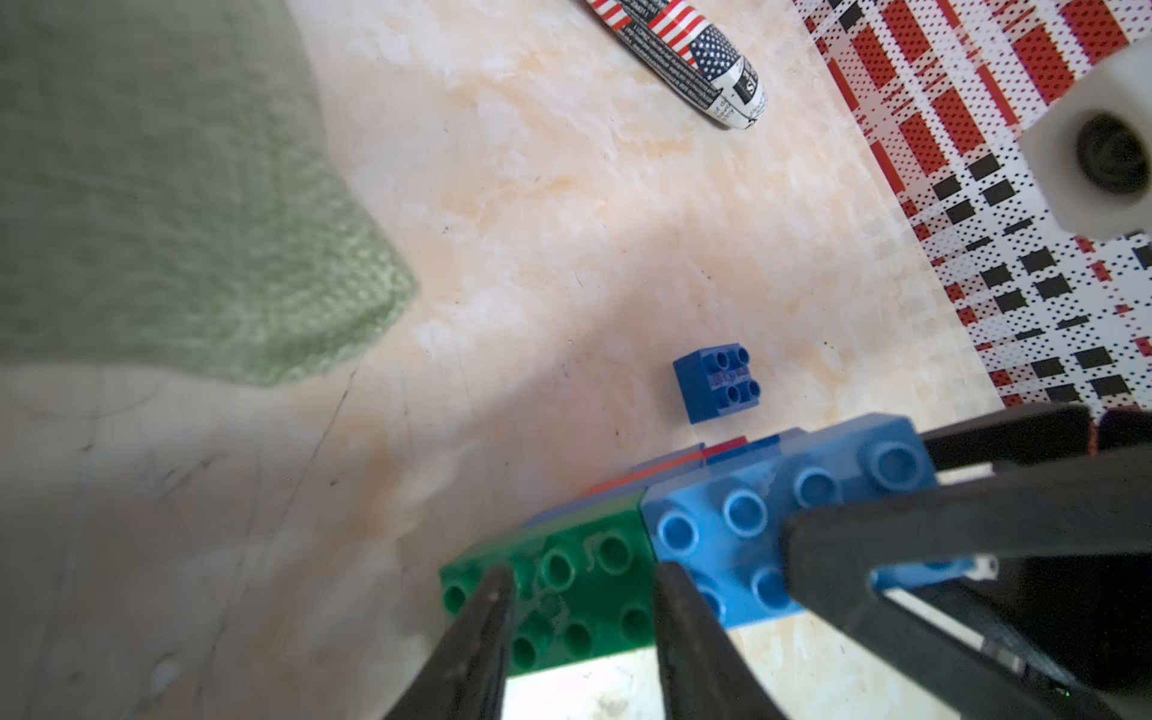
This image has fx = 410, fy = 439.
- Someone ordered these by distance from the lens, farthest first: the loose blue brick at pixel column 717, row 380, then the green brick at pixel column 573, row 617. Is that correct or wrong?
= correct
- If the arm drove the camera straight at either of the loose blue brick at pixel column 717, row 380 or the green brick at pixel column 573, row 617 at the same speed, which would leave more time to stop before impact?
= the loose blue brick
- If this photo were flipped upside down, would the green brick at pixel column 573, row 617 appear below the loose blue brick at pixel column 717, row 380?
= no
